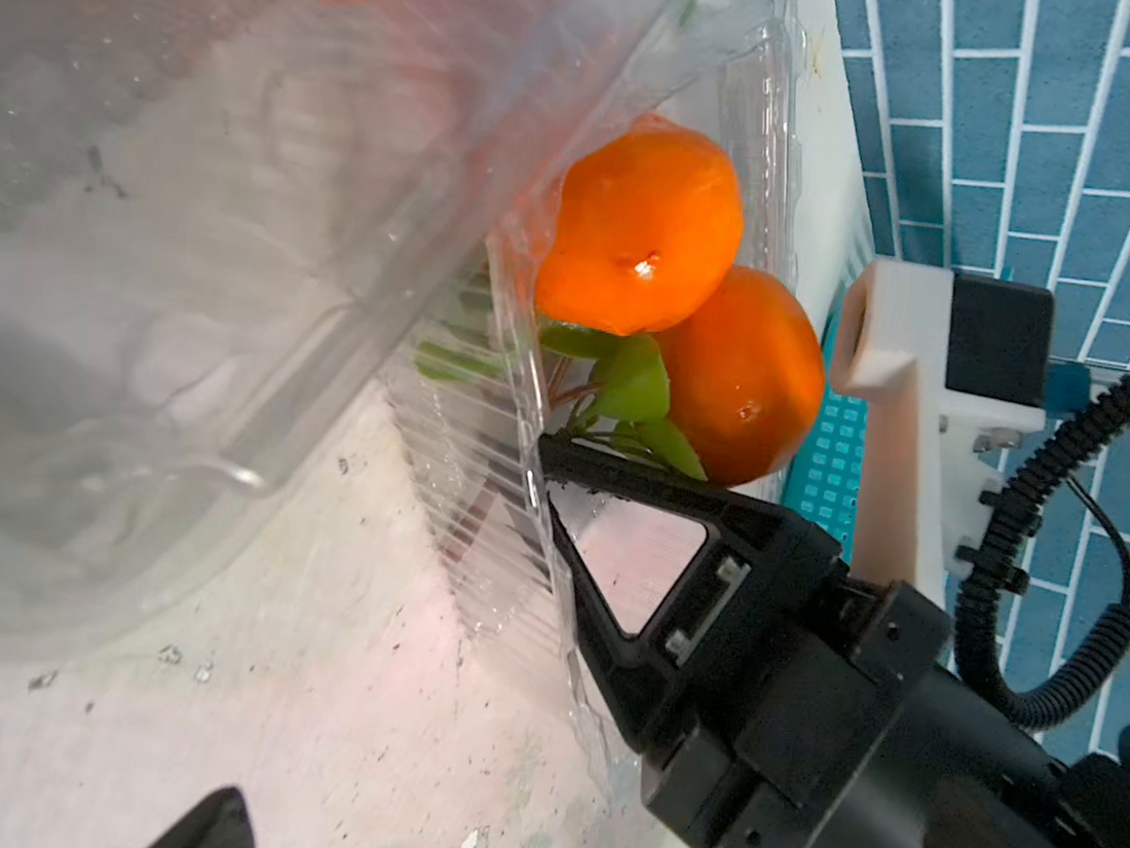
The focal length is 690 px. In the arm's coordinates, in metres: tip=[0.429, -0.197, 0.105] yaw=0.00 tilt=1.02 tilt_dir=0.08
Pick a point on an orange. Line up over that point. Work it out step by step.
Orange: at (740, 354)
Where the gripper would land: (215, 574)
Gap right in the picture ≈ 0.109 m
Gap up in the picture ≈ 0.022 m
Picture right, in the arm's axes = (cos(yaw), sin(yaw)) = (cos(0.00), sin(0.00)) = (1.000, 0.000)
Picture up, in the arm's axes = (-sin(yaw), cos(yaw)) = (0.000, 1.000)
Move = gap right × picture right + gap up × picture up = 0.109 × (1.000, 0.000) + 0.022 × (0.000, 1.000) = (0.109, 0.022) m
Target = tip + move = (0.429, -0.197) + (0.109, 0.022) = (0.538, -0.175) m
Length of the move = √(0.109² + 0.022²) = 0.111 m
Lined up before the move (within 0.02 m)? 0.111 ≥ 0.02, so no
